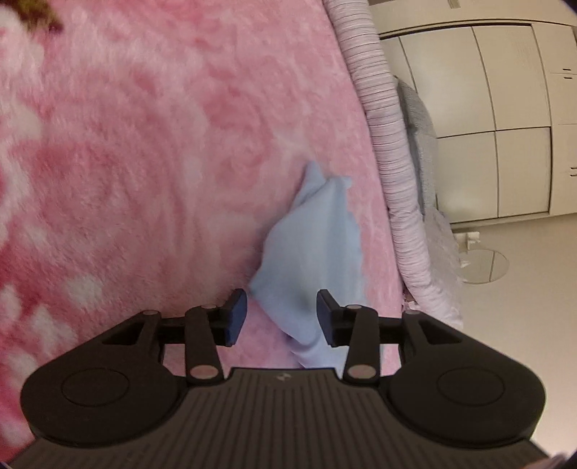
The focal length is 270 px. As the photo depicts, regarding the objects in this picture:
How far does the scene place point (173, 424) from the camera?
0.04m

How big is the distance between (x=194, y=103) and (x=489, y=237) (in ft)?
8.28

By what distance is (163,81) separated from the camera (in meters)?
0.12

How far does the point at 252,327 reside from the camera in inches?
6.32

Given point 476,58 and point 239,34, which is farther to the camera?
point 476,58

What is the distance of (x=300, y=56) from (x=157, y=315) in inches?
14.69

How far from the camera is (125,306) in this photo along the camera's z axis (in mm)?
90

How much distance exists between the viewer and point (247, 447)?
0.124ft

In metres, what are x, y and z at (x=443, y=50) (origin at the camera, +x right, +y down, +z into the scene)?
(1.165, -1.326, 1.381)

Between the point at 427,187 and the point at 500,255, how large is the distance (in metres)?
1.56

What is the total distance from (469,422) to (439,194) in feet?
8.07

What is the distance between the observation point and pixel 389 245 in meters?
0.76

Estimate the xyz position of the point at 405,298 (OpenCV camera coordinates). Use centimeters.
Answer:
(48.0, 26.7, 97.0)

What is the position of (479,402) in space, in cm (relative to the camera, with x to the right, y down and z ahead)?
(4.5, 3.9, 4.0)

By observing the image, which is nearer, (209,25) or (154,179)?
(154,179)

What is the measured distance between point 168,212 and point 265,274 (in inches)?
2.75

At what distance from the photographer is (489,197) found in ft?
6.18

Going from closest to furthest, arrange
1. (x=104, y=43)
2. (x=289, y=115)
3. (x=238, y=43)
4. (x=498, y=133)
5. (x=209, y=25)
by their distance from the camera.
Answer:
1. (x=104, y=43)
2. (x=209, y=25)
3. (x=238, y=43)
4. (x=289, y=115)
5. (x=498, y=133)

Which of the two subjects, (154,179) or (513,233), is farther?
(513,233)

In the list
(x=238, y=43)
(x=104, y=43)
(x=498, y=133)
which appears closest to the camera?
(x=104, y=43)

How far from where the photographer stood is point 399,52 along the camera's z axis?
5.019ft

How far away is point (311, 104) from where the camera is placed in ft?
1.10

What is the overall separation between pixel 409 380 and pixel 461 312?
1222 mm
